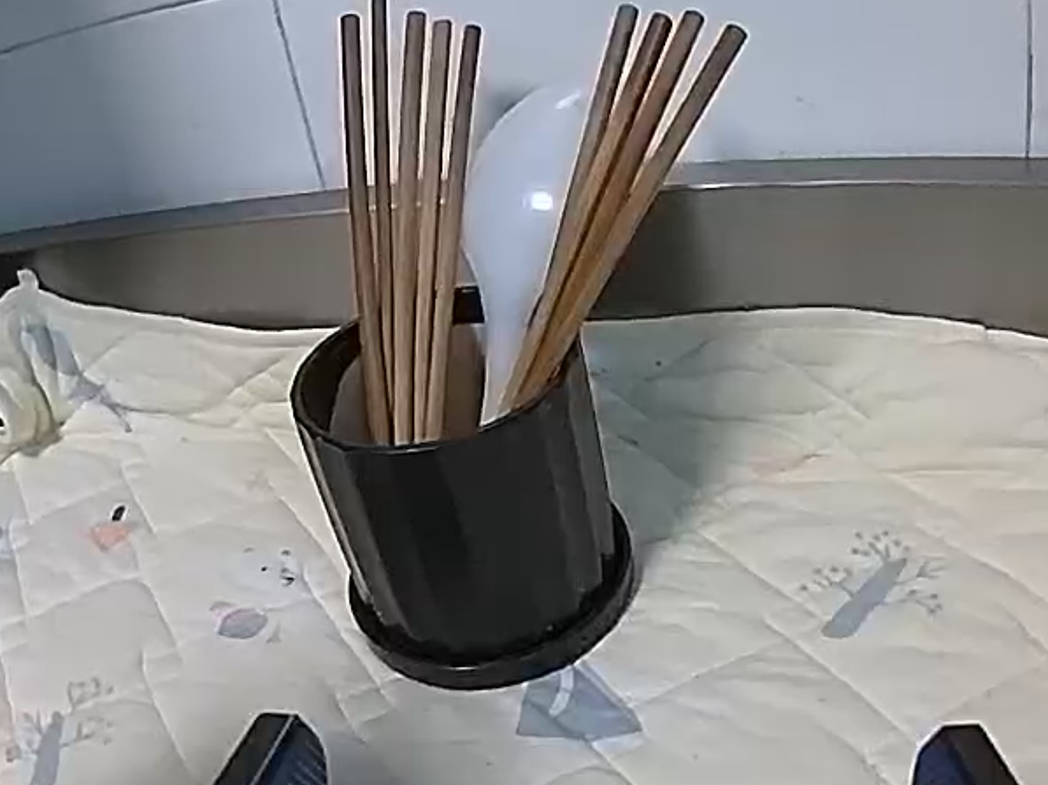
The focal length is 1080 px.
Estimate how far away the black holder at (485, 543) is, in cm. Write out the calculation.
Physical size ≈ 9.6 cm
Opposite edges: (335, 529), (602, 461)
Size in pixels = √((602 - 335)² + (529 - 461)²) = 276 px
Depth = focal length · physical size / size in pixels = 1080 · 9.6 / 276 = 37.6 cm
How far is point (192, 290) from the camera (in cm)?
52.9
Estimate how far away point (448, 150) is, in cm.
40.7
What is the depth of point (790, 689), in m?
0.37
